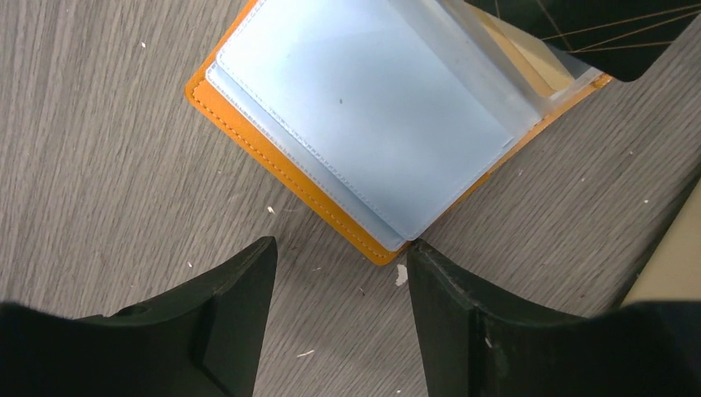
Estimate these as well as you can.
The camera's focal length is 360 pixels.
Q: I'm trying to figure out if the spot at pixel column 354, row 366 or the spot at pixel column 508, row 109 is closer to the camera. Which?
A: spot at pixel column 508, row 109
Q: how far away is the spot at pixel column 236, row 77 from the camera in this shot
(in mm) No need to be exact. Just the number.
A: 119
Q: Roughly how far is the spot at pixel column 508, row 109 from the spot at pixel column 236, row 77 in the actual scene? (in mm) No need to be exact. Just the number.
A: 90
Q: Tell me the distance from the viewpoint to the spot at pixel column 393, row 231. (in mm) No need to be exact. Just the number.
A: 134
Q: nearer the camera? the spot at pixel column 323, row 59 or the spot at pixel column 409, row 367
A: spot at pixel column 323, row 59
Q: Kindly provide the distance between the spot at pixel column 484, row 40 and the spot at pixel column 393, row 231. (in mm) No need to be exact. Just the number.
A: 70
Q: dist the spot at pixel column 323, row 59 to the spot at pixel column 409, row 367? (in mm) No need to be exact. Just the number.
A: 143
